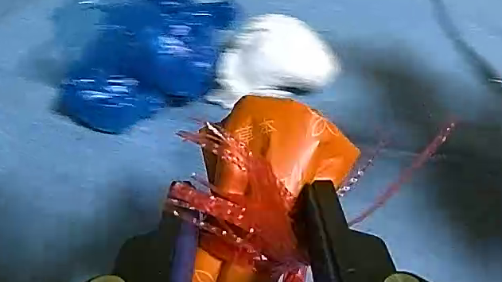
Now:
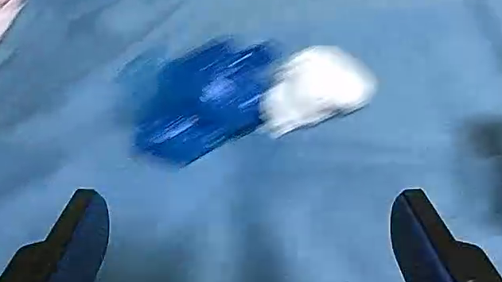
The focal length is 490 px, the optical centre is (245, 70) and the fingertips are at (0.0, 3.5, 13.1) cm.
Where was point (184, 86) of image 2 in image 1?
[127, 40]
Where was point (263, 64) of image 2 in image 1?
[220, 25]
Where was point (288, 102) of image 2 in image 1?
[240, 73]
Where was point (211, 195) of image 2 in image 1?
[147, 172]
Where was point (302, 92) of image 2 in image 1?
[259, 63]
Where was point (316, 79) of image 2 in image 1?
[275, 51]
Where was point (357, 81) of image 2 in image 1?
[322, 58]
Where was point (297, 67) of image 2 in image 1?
[255, 34]
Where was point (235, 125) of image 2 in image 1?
[176, 93]
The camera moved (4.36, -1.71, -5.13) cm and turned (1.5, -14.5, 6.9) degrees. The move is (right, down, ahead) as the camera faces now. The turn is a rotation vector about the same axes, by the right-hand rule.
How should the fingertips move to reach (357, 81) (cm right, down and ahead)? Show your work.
In image 1: (322, 58)
Lens distortion: small
Without the rotation = (322, 58) rotated by (-1.5, 14.5, -6.9) degrees = (456, 53)
Parallax in x = 456 − 357 = 99 px
Pixels from centre = 456 − 245 = 211 px
Depth = (focal length × move right − pixels from centre × move ahead) / parallax = (490 × 4.36 − 211 × (-5.13)) / 99 = (2136.4 − (-1082.43)) / 99 = 3218.83 / 99 = 32.5 cm
Right of the camera = (x − centre x) × depth / focal length = (357 − 245) × 32.5 / 490 = 7.4 cm
Down from the camera = (y − centre y) × depth / focal length = (81 − 70) × 32.5 / 490 = 0.7 cm
Offset = (right, down, depth) − fingertips = (7.4, 0.7, 32.5) − (0.0, 3.5, 13.1) = (7.4, -2.8, 19.4) cm
Would closing now pinch that exact spot? no
